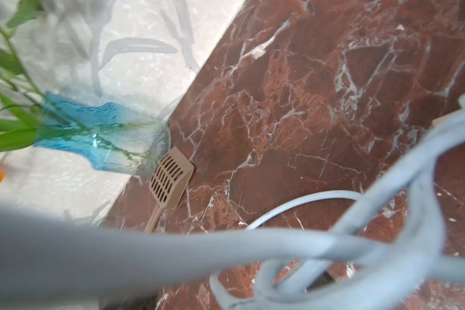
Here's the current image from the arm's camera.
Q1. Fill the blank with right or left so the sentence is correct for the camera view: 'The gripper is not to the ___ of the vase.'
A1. left

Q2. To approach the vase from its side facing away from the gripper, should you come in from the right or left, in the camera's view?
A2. left

